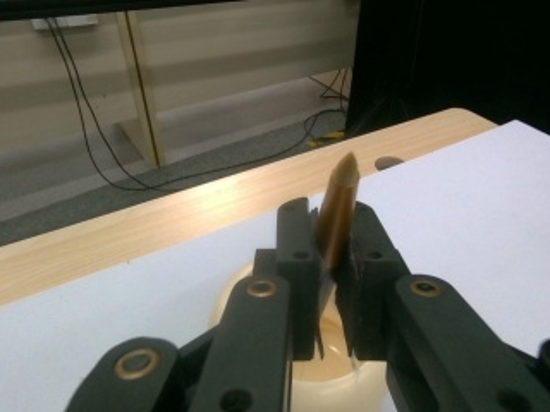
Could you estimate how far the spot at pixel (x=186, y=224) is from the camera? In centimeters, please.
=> approx. 40.6 centimeters
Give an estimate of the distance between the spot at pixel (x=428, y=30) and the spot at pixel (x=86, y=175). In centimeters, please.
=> approx. 141.7 centimeters
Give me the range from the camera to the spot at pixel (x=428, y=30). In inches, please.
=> approx. 51.8 inches
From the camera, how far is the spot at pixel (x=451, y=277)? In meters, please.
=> approx. 0.335 meters
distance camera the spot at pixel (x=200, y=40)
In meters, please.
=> approx. 1.391 meters
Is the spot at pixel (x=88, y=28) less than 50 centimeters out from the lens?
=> no
